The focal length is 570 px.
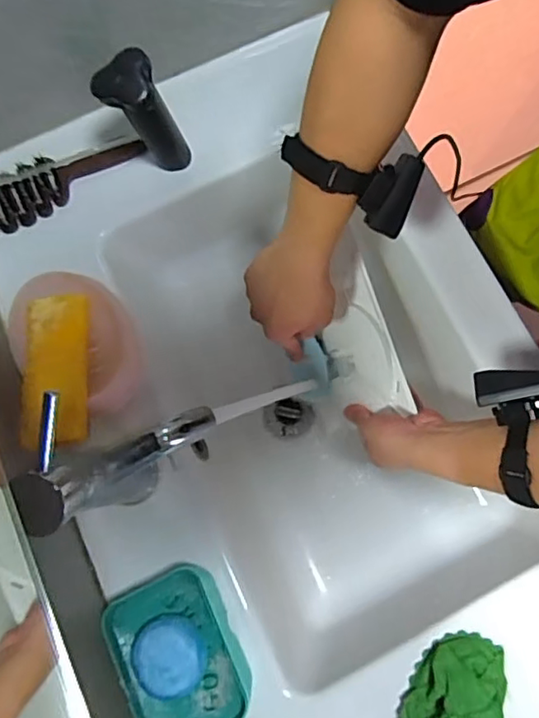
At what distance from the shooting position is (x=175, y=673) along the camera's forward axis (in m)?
0.52

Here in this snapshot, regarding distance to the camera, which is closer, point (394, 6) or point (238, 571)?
point (394, 6)

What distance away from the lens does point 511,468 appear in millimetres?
432

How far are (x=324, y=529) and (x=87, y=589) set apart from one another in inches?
10.07

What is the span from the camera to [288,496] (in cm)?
71.0

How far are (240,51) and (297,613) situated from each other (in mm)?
635

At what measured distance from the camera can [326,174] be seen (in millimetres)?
436

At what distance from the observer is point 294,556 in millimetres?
678

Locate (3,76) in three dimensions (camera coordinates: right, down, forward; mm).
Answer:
(-258, -286, 593)

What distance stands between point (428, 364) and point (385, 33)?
42.0 centimetres

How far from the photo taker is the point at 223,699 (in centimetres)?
53.3

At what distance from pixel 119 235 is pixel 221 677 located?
0.44 m

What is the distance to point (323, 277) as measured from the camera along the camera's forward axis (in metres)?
0.52

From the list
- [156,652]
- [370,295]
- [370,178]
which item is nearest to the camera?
[370,178]

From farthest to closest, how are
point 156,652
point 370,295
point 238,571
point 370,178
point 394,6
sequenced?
1. point 238,571
2. point 370,295
3. point 156,652
4. point 370,178
5. point 394,6

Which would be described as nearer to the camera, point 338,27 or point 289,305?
point 338,27

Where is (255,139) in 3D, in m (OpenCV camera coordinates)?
(-0.010, -0.254, 0.643)

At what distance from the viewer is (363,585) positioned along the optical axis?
0.65m

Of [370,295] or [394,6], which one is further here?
[370,295]

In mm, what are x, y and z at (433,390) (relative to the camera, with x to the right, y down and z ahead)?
(203, 36, 672)

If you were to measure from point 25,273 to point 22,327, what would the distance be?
10.2cm

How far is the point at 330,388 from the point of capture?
64.6cm

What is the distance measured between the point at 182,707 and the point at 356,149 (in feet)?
1.60
